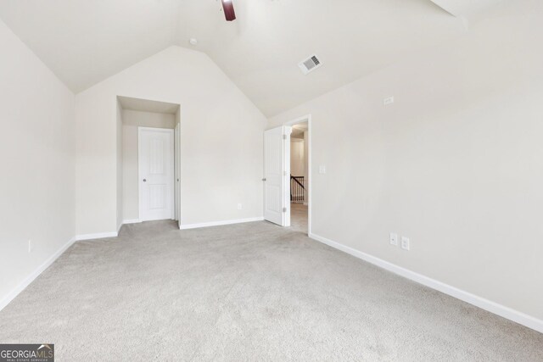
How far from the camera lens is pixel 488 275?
6.21ft

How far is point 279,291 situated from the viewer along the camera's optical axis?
85.0 inches

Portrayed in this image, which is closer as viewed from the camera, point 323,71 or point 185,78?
point 323,71

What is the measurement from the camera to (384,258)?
272 centimetres

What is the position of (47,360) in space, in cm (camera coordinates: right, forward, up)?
(-131, 135, -105)

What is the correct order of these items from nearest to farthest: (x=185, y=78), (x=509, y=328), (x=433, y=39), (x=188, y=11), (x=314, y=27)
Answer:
1. (x=509, y=328)
2. (x=433, y=39)
3. (x=314, y=27)
4. (x=188, y=11)
5. (x=185, y=78)

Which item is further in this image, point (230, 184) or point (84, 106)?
point (230, 184)

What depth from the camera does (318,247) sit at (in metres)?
3.48

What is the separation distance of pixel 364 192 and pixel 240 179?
2.85m

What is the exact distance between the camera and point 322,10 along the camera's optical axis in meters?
2.55

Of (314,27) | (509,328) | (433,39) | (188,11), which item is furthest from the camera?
(188,11)

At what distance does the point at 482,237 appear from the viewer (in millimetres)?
1930

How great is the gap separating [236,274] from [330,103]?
2.71 m

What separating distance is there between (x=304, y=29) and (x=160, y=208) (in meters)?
4.66

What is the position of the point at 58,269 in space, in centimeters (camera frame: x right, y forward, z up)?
(-241, 263, -100)

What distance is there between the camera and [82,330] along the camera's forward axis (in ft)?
5.23

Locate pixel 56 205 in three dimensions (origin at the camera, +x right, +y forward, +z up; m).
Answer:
(-2.73, 2.94, -0.31)

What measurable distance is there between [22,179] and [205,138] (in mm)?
2854

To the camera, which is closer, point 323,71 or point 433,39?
point 433,39

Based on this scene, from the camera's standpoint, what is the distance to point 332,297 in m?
2.06

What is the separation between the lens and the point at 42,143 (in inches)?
101

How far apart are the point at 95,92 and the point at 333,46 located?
381 cm

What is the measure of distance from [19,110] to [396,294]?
383 cm
